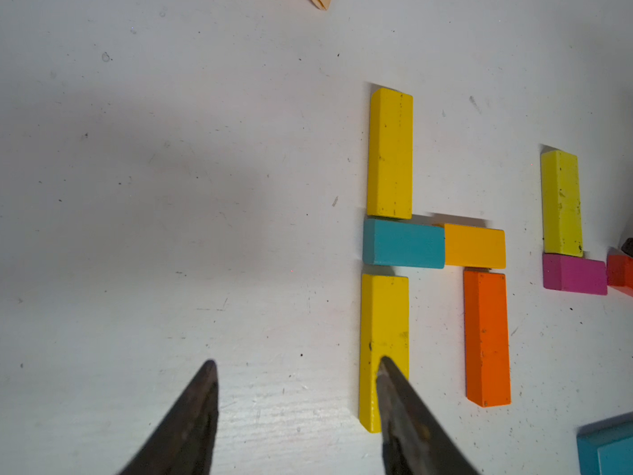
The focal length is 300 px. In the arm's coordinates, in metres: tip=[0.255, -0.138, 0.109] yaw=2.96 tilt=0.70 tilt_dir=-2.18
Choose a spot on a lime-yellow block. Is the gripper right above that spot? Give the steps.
Lime-yellow block: pixel (560, 175)
Going straight down, the gripper lands at: (242, 314)
Gap right in the image: about 0.286 m
Gap up in the image: about 0.099 m
Image right, in the arm's axes = (cos(yaw), sin(yaw)) = (cos(2.96), sin(2.96)) = (-0.984, 0.181)
Image up, in the arm's axes = (-sin(yaw), cos(yaw)) = (-0.181, -0.984)
Move = gap right * image right + gap up * image up = 0.286 * (-0.984, 0.181) + 0.099 * (-0.181, -0.984) = (-0.299, -0.046) m
Goal = tip + move = (0.255, -0.138) + (-0.299, -0.046) = (-0.044, -0.184) m
Length of the move = sqrt((-0.299)^2 + (-0.046)^2) = 0.303 m
Lined up (within 0.02 m)? 0.303 >= 0.02, so no
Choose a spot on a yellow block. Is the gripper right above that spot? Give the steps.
Yellow block: pixel (384, 335)
Going straight down, the gripper lands at: (242, 314)
Gap right in the image: about 0.090 m
Gap up in the image: about -0.016 m
Image right, in the arm's axes = (cos(yaw), sin(yaw)) = (cos(2.96), sin(2.96)) = (-0.984, 0.181)
Image up, in the arm's axes = (-sin(yaw), cos(yaw)) = (-0.181, -0.984)
Move = gap right * image right + gap up * image up = 0.090 * (-0.984, 0.181) + (-0.016) * (-0.181, -0.984) = (-0.086, 0.032) m
Goal = tip + move = (0.255, -0.138) + (-0.086, 0.032) = (0.169, -0.106) m
Length of the move = sqrt((-0.086)^2 + 0.032^2) = 0.092 m
Lined up (within 0.02 m)? 0.092 >= 0.02, so no
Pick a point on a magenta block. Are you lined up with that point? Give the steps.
Magenta block: pixel (572, 274)
Going straight down, the gripper lands at: (242, 314)
Gap right in the image: about 0.282 m
Gap up in the image: about 0.016 m
Image right, in the arm's axes = (cos(yaw), sin(yaw)) = (cos(2.96), sin(2.96)) = (-0.984, 0.181)
Image up, in the arm's axes = (-sin(yaw), cos(yaw)) = (-0.181, -0.984)
Move = gap right * image right + gap up * image up = 0.282 * (-0.984, 0.181) + 0.016 * (-0.181, -0.984) = (-0.280, 0.035) m
Goal = tip + move = (0.255, -0.138) + (-0.280, 0.035) = (-0.025, -0.103) m
Length of the move = sqrt((-0.280)^2 + 0.035^2) = 0.282 m
Lined up (within 0.02 m)? 0.282 >= 0.02, so no
